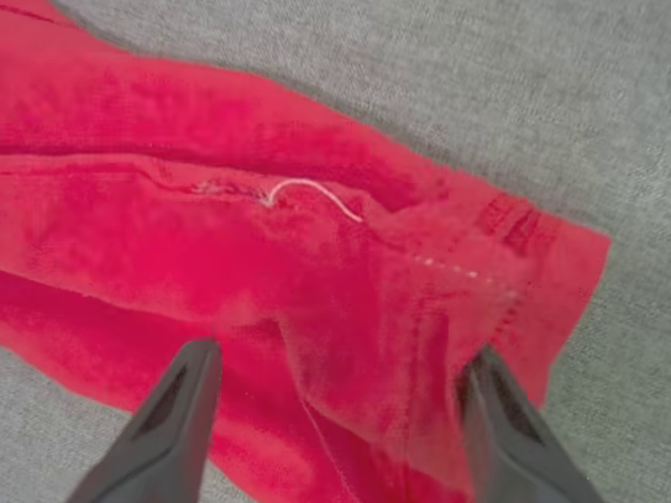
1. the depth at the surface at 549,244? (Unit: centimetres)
14.0 cm
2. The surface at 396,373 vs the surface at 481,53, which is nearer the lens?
The surface at 396,373
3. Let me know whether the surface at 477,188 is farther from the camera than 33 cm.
No
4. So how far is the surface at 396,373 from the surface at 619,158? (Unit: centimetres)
8.9 cm
